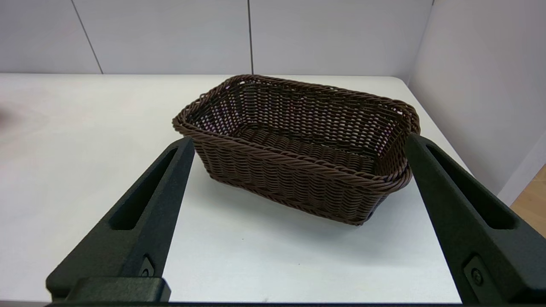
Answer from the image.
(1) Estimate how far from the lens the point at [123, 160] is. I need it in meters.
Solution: 0.404
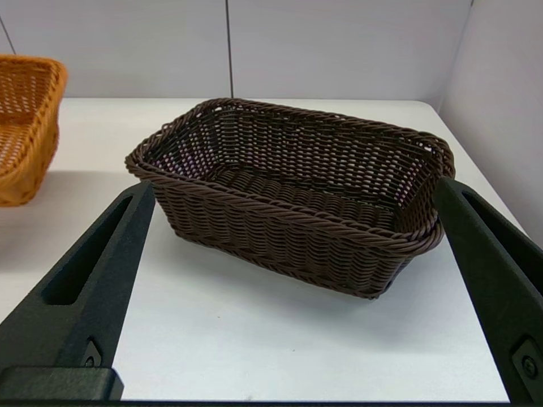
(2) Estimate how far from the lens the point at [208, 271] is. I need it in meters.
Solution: 0.331
